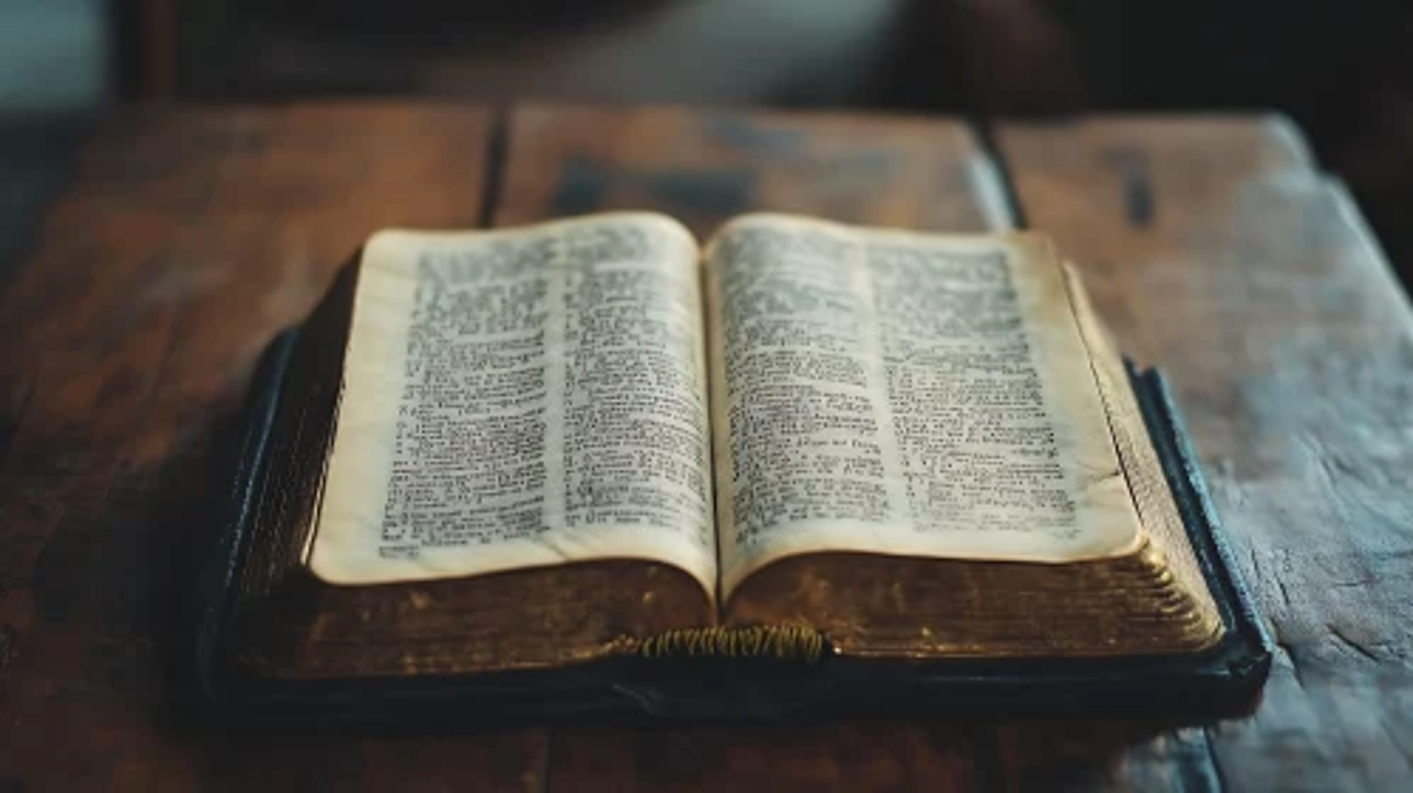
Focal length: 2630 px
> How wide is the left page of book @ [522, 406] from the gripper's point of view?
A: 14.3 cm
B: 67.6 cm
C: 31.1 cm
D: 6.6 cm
A
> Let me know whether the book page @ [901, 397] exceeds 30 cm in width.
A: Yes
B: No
B
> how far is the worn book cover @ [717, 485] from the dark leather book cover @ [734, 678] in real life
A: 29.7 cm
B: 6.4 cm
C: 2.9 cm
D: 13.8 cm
B
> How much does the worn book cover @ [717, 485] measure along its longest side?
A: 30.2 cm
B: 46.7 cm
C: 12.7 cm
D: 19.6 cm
A
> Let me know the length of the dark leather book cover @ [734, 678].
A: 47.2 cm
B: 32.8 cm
B
